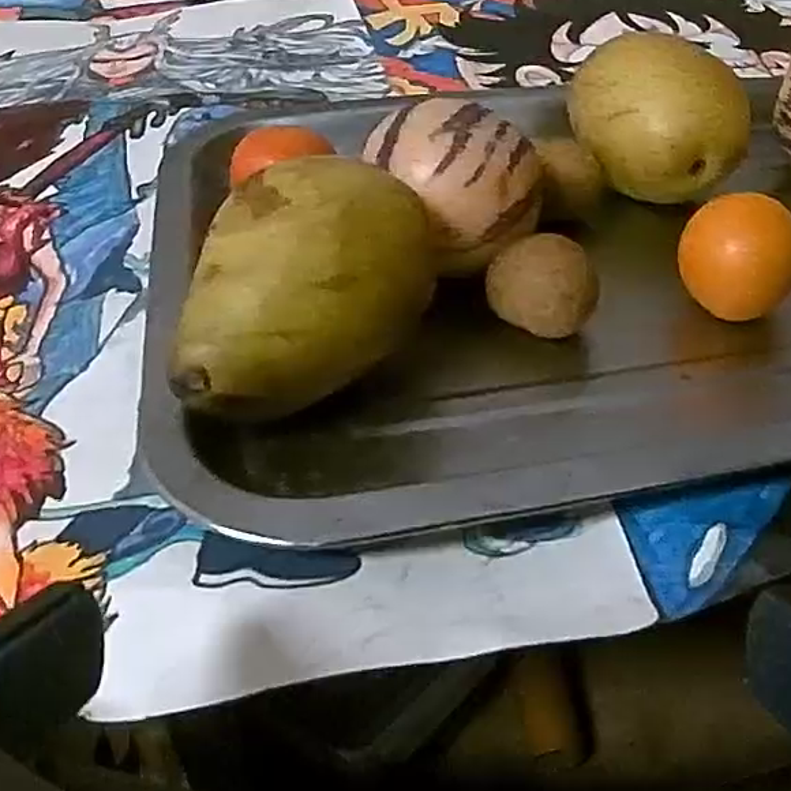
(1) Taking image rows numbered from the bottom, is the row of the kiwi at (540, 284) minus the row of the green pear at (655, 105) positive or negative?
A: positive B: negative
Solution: B
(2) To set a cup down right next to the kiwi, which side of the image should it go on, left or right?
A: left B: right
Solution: B
